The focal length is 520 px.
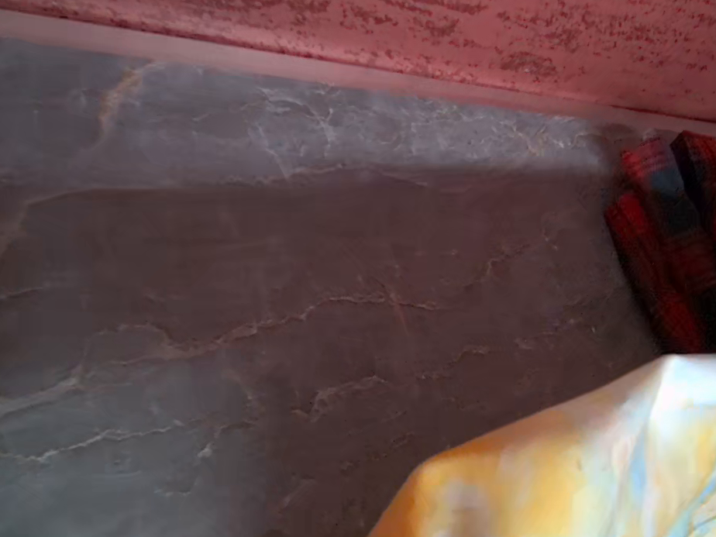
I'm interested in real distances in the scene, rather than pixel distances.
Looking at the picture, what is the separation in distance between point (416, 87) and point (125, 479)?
0.253 m

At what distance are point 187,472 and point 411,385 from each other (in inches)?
4.20

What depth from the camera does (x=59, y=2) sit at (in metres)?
0.271

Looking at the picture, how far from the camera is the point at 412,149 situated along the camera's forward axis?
1.025 feet

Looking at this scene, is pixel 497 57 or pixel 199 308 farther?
pixel 497 57

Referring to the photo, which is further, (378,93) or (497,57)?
(497,57)

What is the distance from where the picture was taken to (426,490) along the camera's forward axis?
0.108m

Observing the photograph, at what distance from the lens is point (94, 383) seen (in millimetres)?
210

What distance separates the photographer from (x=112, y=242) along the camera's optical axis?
0.232 m

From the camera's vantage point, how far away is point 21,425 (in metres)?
0.197

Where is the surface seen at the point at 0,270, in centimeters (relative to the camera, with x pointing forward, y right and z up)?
(21.3, -13.4, -0.2)

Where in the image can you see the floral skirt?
(676, 524)

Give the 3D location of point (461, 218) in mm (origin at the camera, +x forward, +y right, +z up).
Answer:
(308, 63, 27)

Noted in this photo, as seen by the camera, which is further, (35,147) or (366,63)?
(366,63)

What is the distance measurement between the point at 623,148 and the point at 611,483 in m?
0.334

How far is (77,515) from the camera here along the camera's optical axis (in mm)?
192

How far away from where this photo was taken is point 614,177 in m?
0.378

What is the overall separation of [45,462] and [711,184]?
1.385ft
